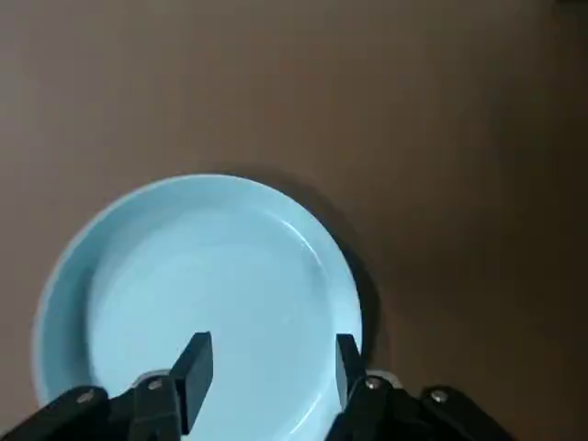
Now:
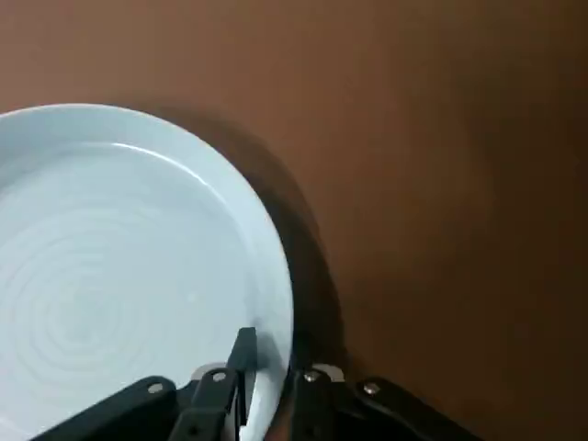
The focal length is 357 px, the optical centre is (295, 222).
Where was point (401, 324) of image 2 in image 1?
[429, 342]
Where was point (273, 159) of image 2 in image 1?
[341, 215]
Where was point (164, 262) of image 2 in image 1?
[262, 287]
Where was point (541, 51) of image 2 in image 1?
[541, 142]
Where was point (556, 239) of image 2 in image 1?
[545, 286]
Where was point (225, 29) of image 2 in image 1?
[307, 113]
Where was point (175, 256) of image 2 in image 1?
[269, 284]
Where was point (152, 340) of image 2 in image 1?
[251, 344]
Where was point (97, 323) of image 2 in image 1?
[212, 329]
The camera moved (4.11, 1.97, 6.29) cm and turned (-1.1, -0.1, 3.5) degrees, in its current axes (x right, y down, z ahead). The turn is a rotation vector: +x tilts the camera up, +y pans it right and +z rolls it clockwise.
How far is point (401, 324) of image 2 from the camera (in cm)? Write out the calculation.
Match in image 1: (429, 342)
Lens distortion: small
Corrected for the turn = (429, 342) rotated by (1.1, 0.1, -3.5) degrees = (436, 326)
Disparity in x = 436 - 401 = 35 px
Pixels from centre = 436 - 295 = 141 px
Depth = (focal length * move right - pixels from centre * move ahead) / disparity = (357 * 4.11 - 141 * 6.29) / 35 = (1467.27 - 886.89) / 35 = 580.38 / 35 = 16.6 cm
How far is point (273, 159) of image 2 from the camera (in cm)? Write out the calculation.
Match in image 1: (341, 215)
Lens distortion: small
Corrected for the turn = (341, 215) rotated by (1.1, 0.1, -3.5) degrees = (341, 205)
Disparity in x = 341 - 273 = 68 px
Pixels from centre = 341 - 295 = 46 px
Depth = (focal length * move right - pixels from centre * move ahead) / disparity = (357 * 4.11 - 46 * 6.29) / 68 = (1467.27 - 289.34) / 68 = 1177.93 / 68 = 17.3 cm
